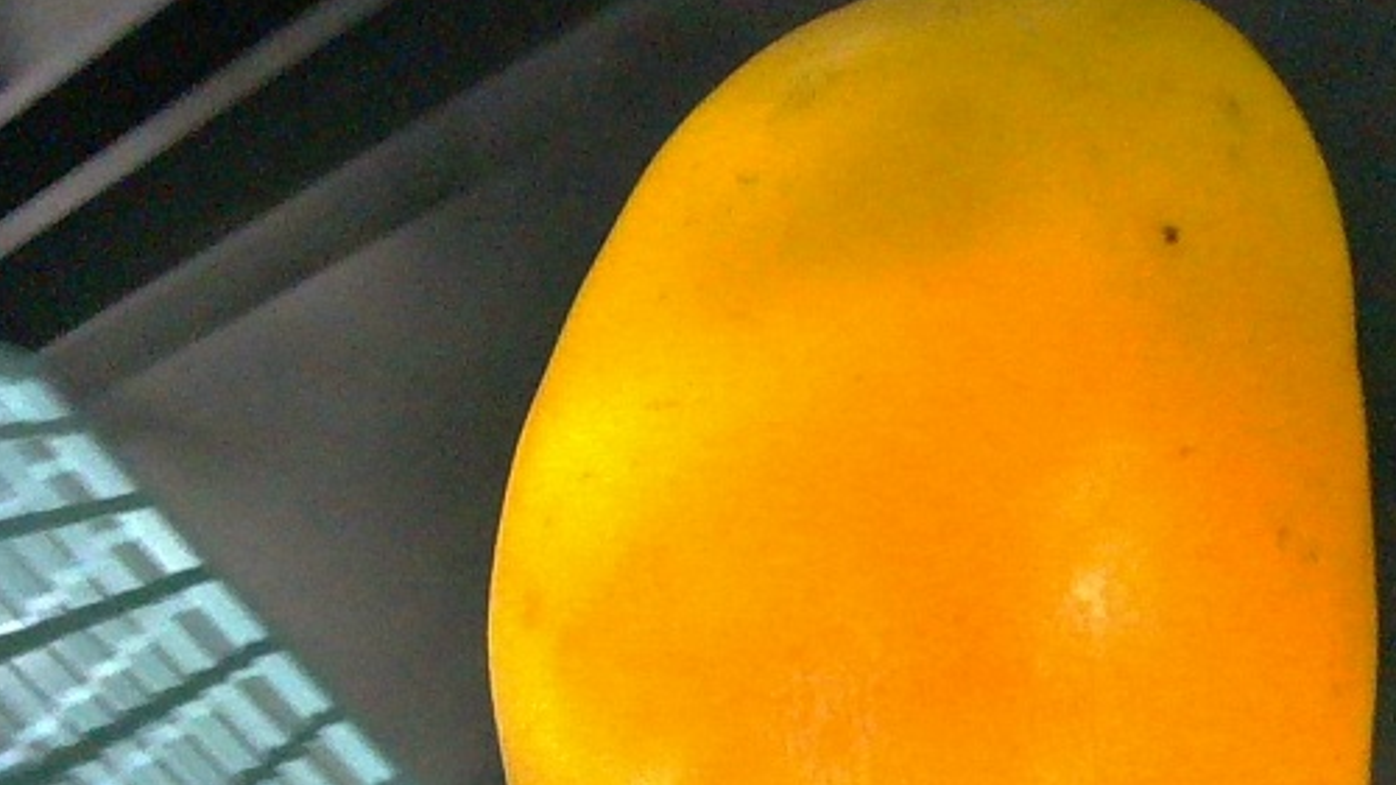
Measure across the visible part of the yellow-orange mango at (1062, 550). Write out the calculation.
Actual span ≈ 5.7 cm
Edge pixels: (495, 550), (1372, 550)
Span in the image = 1372 − 495 = 877 px
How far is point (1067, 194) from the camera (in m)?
0.06
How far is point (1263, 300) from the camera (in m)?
0.07
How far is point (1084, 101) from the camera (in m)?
0.07
